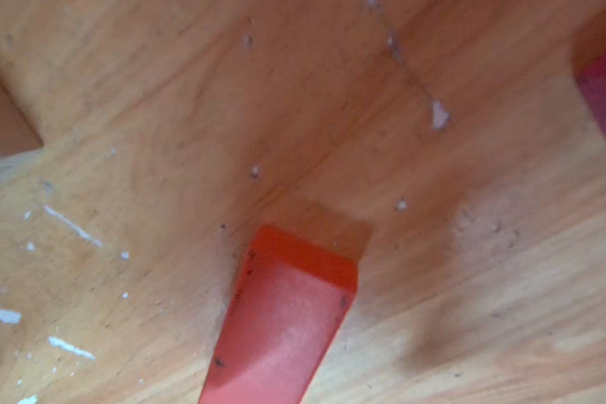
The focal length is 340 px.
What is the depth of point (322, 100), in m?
0.085
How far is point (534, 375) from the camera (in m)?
0.105
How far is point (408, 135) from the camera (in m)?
0.085
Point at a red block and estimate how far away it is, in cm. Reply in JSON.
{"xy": [296, 283], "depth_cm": 8.9}
